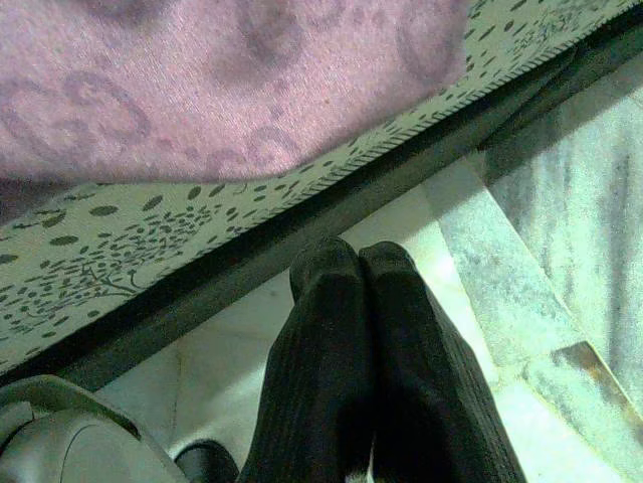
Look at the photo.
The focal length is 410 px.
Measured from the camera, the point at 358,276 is 3.1 in away.
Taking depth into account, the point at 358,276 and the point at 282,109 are 2.8 in apart.
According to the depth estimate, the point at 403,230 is 25.4 in from the camera.
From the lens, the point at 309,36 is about 4.5 in away.
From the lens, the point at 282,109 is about 5.0 in away.
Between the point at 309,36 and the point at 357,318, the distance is 3.4 in.
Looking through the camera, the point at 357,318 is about 2.6 in away.
